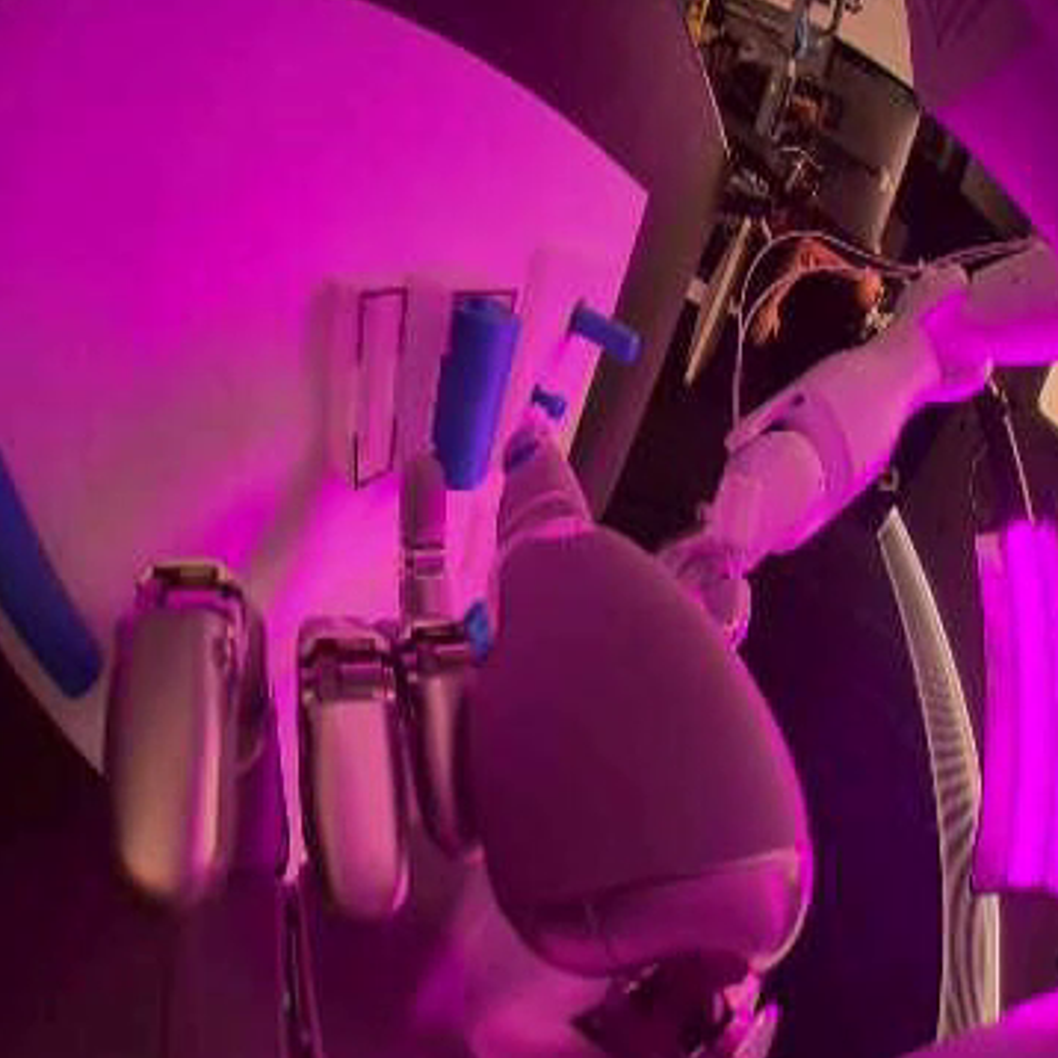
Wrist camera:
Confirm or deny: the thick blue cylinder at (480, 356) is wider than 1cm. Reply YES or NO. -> YES
